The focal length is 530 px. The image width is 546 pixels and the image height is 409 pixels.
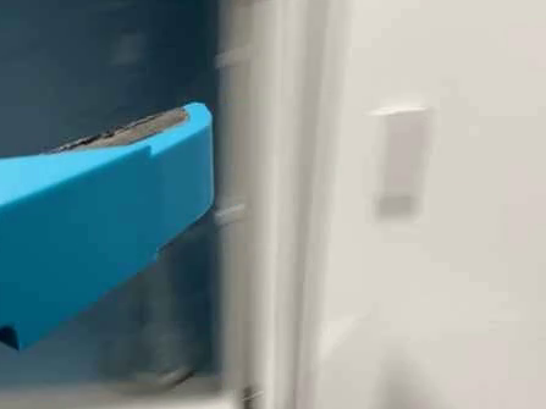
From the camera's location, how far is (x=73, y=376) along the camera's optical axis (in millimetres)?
417

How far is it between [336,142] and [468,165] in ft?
0.209

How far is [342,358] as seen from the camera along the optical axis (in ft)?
0.829

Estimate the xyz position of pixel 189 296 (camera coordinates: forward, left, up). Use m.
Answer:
(0.500, 0.079, -0.087)

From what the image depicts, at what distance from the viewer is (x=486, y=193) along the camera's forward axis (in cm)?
18.0

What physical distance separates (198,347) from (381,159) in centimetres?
29.8

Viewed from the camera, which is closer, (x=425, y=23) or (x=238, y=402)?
(x=425, y=23)

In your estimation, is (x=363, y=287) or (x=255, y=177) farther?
(x=255, y=177)

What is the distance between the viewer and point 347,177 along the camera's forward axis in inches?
9.12

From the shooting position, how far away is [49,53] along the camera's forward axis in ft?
1.437

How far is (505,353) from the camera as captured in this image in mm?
183

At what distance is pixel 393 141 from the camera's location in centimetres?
20.7

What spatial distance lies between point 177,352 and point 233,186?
0.215m

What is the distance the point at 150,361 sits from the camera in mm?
437

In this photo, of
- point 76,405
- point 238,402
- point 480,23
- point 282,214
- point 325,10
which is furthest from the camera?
point 76,405

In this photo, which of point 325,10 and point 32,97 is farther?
point 32,97

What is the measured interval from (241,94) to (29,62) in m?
0.254

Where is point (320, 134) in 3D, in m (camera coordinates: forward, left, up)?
(0.241, -0.021, 0.031)

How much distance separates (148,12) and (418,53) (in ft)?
1.030

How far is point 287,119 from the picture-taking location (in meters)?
0.253

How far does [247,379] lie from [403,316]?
14.4cm

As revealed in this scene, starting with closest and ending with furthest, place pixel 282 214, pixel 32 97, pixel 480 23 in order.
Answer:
pixel 480 23 → pixel 282 214 → pixel 32 97

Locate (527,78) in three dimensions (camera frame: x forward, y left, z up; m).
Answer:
(0.165, -0.074, 0.037)
